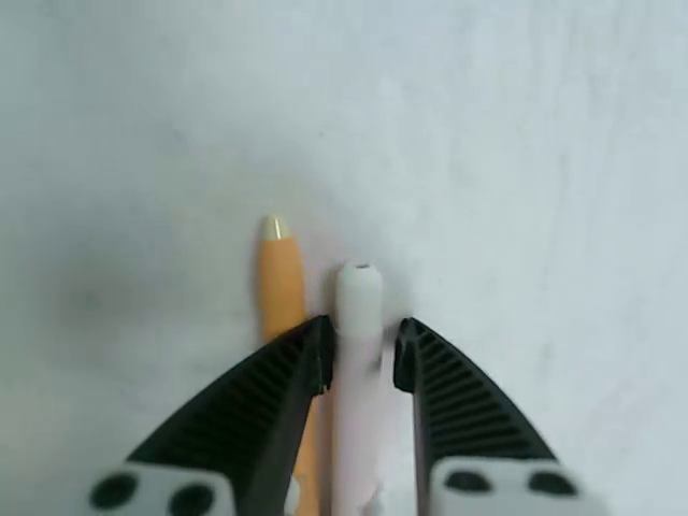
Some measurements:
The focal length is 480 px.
the surface at (229, 301) camera range = 13.1 cm
real distance the surface at (53, 378) to the white pen near (359, 313) = 9.0 cm
the white pen near (359, 313) farther than the surface at (510, 39) by = 2.2 cm
